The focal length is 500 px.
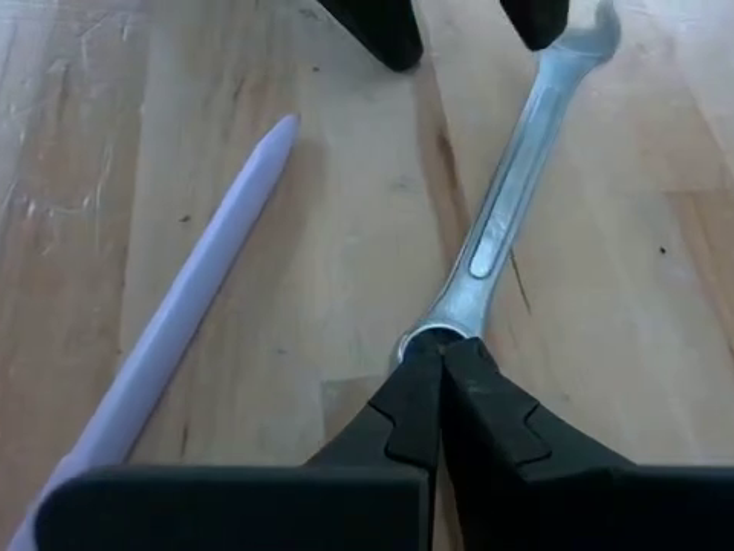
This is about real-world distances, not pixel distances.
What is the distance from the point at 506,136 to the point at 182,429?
92 millimetres

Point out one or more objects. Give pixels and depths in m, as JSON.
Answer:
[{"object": "pale lilac rod", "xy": [187, 306], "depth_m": 0.092}, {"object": "counter", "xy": [699, 306], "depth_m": 0.101}, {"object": "silver wrench", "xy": [493, 230], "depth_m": 0.104}]

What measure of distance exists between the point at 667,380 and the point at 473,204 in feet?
0.17

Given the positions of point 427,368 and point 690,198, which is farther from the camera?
point 690,198

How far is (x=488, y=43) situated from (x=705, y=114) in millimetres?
58

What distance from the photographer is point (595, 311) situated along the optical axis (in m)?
0.10

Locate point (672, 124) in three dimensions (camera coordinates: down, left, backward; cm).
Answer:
(-3.8, -7.6, -11.9)

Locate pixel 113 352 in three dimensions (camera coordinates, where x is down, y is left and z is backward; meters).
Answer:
(0.014, 0.045, -0.091)

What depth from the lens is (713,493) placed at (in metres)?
0.03

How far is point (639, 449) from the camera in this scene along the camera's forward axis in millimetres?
89

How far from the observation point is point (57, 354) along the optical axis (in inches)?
3.54

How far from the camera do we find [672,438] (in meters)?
0.09

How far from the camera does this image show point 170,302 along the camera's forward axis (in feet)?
0.30

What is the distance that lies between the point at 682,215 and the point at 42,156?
0.455 feet

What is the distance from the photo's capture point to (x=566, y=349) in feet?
0.31

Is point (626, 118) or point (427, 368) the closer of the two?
point (427, 368)

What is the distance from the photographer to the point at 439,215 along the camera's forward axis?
0.11 m

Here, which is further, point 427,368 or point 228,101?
point 228,101
